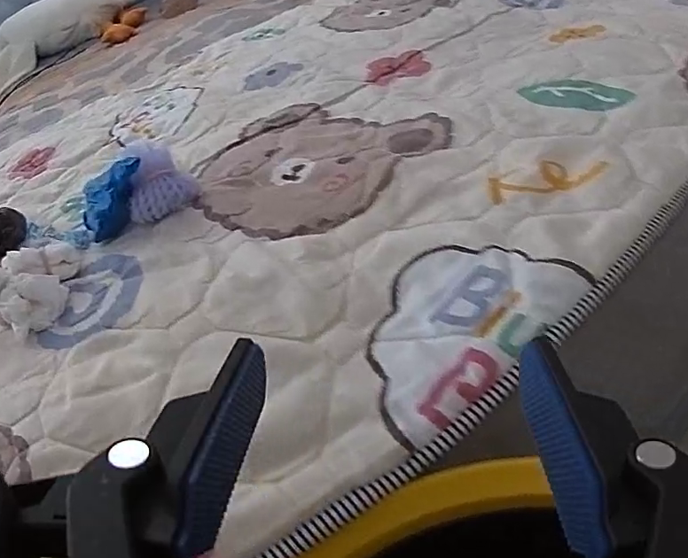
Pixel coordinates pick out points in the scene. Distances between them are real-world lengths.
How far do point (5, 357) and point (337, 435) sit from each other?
0.277 m

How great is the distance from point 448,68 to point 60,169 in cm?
50.9

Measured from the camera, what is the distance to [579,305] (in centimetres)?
28.5

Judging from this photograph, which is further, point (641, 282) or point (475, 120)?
point (475, 120)

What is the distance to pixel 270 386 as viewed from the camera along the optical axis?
0.298m

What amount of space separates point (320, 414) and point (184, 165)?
351mm

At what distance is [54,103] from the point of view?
3.435 feet

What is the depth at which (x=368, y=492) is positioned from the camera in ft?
0.811

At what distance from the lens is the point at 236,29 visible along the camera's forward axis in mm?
1062

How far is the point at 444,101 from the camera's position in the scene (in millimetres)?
490

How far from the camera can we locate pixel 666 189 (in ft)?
1.048

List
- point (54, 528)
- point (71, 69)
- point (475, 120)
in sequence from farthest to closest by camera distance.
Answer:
point (71, 69)
point (475, 120)
point (54, 528)

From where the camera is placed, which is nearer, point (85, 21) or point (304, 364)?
point (304, 364)

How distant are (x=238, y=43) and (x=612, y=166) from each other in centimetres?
73.0

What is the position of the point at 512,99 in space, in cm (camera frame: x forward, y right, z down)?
(45.4, 15.1, -16.0)

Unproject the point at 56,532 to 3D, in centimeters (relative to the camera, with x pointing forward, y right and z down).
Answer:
(7.2, -4.6, 4.2)

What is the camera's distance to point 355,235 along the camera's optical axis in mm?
373

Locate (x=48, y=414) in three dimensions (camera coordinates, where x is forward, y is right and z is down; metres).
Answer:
(0.310, -0.192, 0.093)

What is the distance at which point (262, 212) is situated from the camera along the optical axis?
0.426 m

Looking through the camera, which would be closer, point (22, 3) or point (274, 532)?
point (274, 532)

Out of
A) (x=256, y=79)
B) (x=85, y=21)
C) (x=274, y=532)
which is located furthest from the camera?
(x=85, y=21)

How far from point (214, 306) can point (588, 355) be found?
236 millimetres

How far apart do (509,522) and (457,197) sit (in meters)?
0.221
